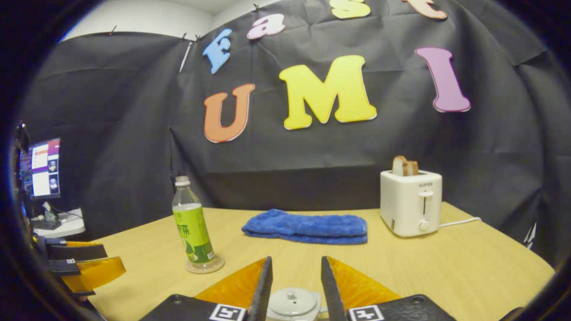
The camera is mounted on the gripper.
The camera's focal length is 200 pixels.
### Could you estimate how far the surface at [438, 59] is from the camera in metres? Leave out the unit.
0.436

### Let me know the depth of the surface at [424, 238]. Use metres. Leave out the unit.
0.323

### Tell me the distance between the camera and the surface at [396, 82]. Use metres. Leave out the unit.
0.560

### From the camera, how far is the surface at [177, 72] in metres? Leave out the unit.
1.121

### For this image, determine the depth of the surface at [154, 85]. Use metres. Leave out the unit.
0.956

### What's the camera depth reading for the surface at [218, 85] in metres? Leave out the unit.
0.951

